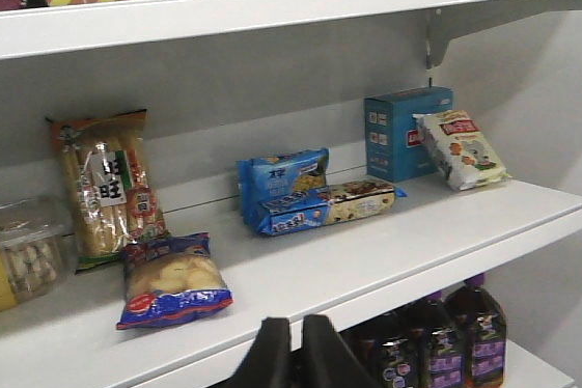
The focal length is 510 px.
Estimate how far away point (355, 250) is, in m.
0.673
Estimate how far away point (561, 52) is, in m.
0.930
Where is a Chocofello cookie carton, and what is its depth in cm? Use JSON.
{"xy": [397, 157], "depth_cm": 90.5}
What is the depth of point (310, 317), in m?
0.115
